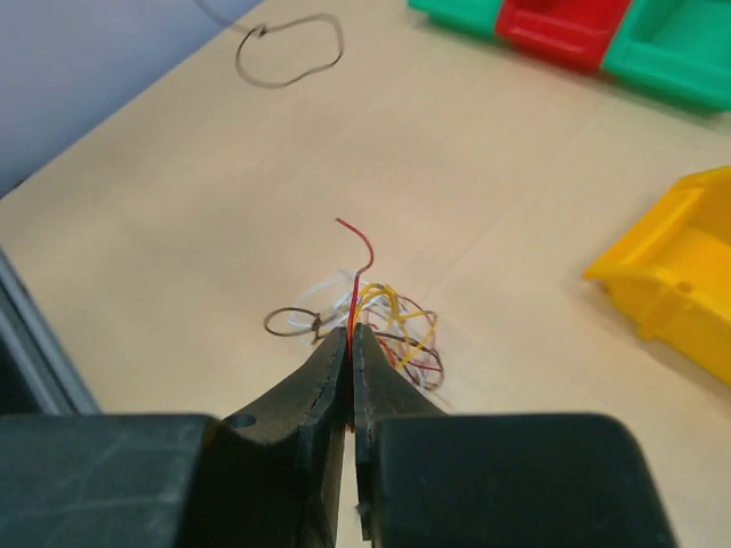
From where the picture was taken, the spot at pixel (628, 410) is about 30.5 cm away.
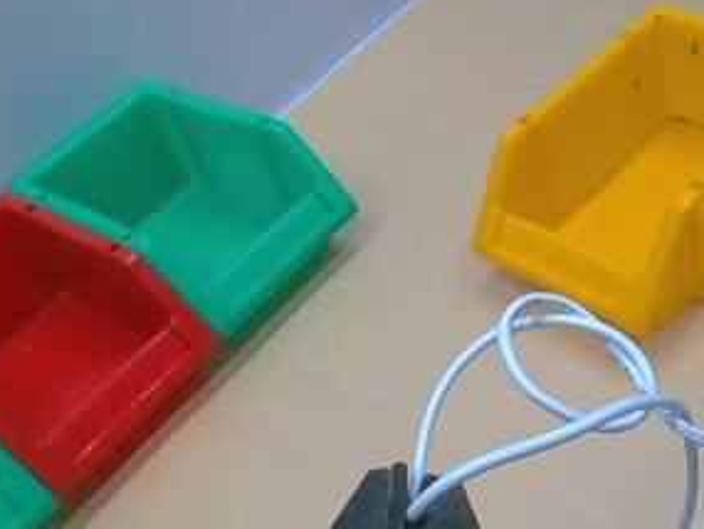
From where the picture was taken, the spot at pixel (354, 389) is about 53.2 cm away.
